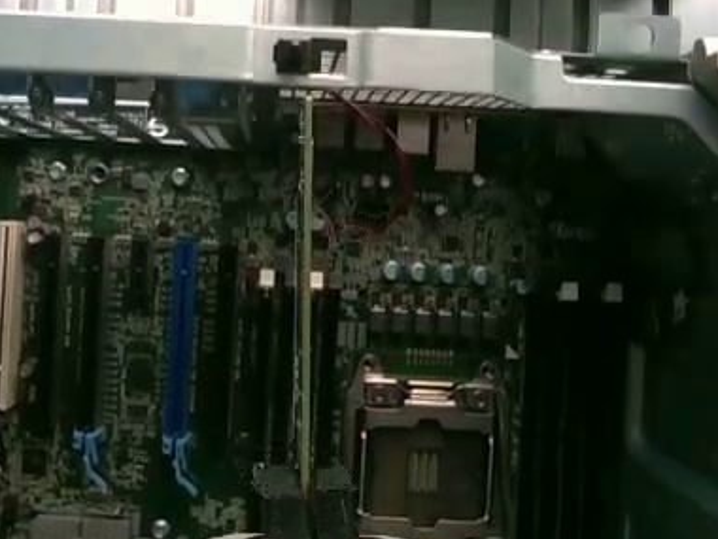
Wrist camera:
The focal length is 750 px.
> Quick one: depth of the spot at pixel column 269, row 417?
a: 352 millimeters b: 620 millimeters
a
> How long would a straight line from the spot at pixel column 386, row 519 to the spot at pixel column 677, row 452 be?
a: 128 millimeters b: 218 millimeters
a
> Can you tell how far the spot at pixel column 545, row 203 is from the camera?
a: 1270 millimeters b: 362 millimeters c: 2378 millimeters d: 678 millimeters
b
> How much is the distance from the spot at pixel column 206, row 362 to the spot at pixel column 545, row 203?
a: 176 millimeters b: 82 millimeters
a
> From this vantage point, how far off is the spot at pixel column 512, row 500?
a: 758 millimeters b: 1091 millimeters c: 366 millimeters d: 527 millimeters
c
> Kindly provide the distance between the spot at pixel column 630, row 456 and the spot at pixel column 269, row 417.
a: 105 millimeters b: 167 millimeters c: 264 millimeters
b
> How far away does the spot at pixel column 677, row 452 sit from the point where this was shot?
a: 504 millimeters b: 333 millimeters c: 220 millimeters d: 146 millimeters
b
